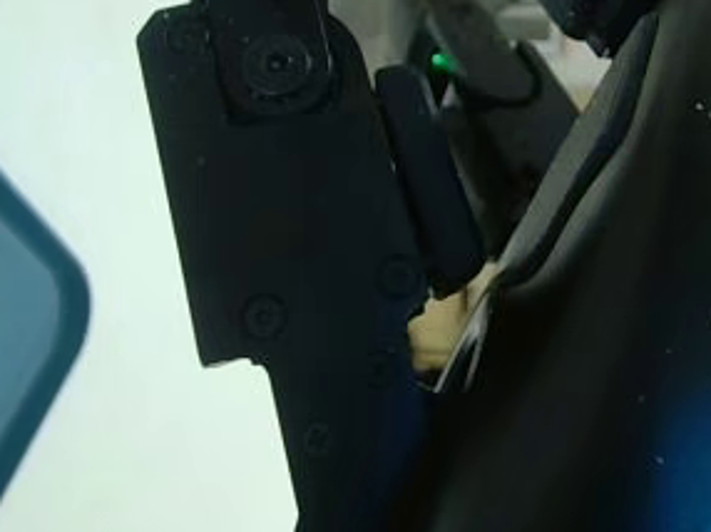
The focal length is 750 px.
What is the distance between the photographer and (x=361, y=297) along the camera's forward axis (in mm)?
76

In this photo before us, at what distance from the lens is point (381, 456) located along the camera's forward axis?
7.6cm

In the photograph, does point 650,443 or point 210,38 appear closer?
point 650,443

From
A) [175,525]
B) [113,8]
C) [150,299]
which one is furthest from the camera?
[175,525]

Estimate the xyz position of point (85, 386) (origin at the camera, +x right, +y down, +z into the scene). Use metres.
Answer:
(-0.130, 0.056, 0.401)

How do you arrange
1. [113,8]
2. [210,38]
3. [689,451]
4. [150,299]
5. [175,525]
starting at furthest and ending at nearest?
[175,525] > [150,299] > [113,8] > [210,38] > [689,451]

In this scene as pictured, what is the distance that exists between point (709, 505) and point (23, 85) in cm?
34.0

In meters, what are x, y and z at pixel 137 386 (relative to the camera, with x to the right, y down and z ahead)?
(-0.117, 0.063, 0.444)

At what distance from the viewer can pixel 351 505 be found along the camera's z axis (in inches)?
2.99

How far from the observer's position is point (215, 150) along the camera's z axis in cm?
7.8

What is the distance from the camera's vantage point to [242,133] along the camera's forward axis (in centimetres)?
7.8

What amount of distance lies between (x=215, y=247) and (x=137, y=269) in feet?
1.196

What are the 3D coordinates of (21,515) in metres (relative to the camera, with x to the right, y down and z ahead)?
(-0.144, 0.107, 0.373)

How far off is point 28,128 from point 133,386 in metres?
0.159

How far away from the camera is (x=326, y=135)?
7.8 cm

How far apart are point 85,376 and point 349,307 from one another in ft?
1.151

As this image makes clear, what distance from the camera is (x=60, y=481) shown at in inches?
15.57

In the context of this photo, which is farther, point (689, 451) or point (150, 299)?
point (150, 299)

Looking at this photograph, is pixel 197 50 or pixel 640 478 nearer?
pixel 640 478

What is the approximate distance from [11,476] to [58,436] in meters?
0.043

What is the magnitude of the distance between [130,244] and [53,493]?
0.120m

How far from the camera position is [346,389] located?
76 mm

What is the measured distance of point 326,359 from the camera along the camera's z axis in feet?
0.251
